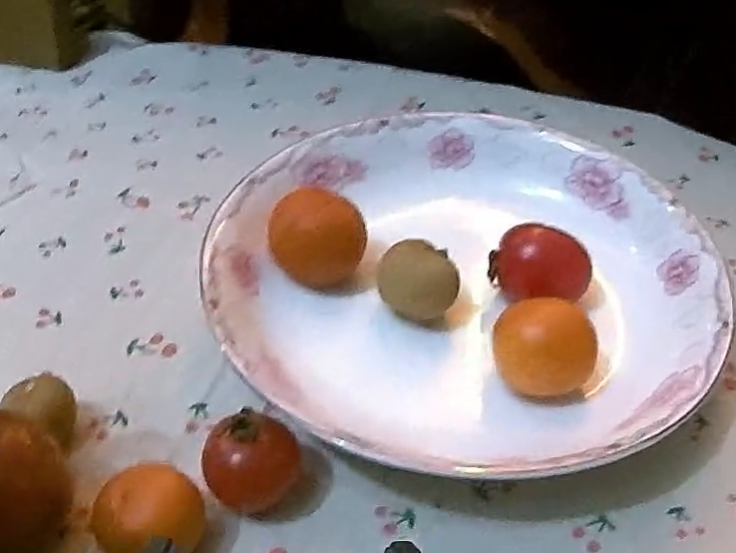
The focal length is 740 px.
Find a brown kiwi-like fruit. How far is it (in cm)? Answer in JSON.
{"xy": [416, 276], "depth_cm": 23.9}
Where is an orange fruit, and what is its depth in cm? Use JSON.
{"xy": [316, 231], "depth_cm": 24.9}
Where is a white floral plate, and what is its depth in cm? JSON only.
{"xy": [399, 392], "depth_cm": 23.4}
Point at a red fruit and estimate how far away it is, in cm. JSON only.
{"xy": [538, 263], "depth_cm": 23.7}
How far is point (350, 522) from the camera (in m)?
0.21
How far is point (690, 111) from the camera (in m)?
0.38
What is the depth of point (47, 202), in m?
0.32
